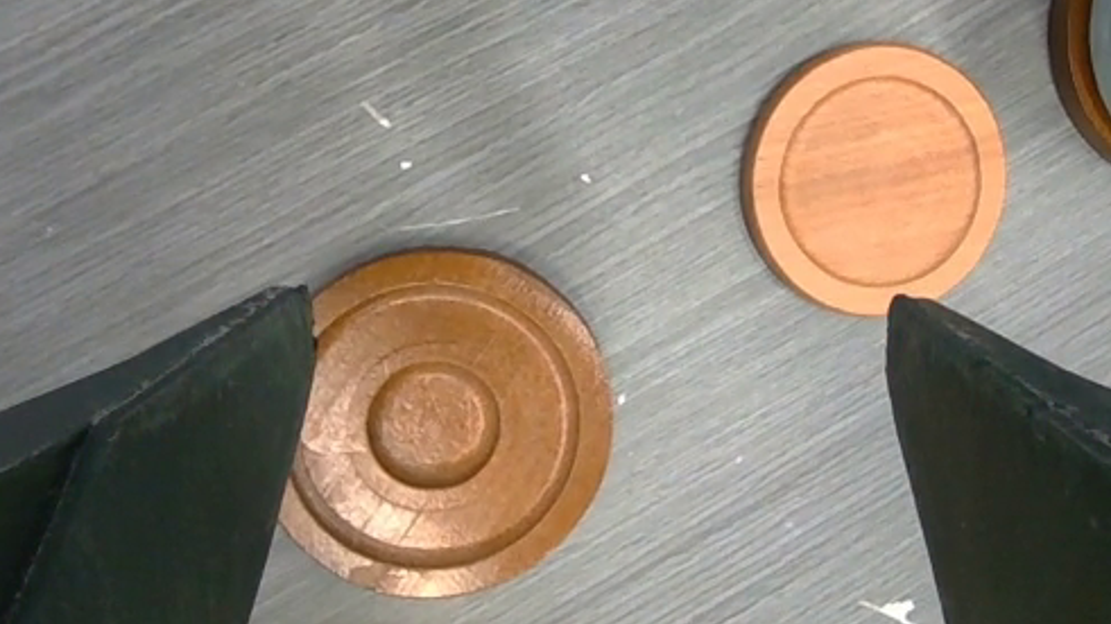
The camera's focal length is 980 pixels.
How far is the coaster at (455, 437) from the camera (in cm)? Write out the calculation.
Real size ≈ 10.9 cm
Edge pixels: (426, 595), (482, 254)
Apparent size = √((482 − 426)² + (595 − 254)²) = 346 px
Distance = focal length × real size / apparent size = 980 × 10.9 / 346 = 30.9 cm
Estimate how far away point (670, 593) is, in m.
0.33
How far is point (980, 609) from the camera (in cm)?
11.2
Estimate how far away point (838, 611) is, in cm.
33.8
